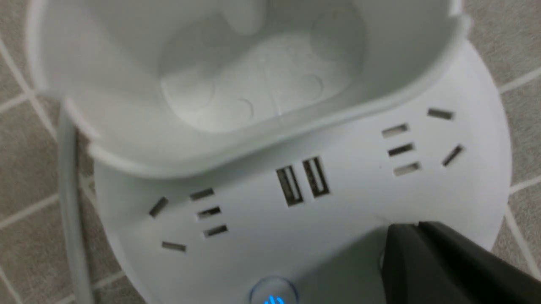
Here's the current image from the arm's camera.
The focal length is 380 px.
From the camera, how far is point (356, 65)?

Roughly 11.5 cm

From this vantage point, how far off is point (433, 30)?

Roughly 7.1 cm

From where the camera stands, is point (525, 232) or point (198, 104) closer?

Point (198, 104)

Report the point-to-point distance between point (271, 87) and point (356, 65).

Roughly 2.6 cm

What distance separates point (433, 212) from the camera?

Roughly 12.0 cm

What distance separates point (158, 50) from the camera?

Roughly 10.9 cm

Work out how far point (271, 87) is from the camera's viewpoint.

Roughly 11.8 cm

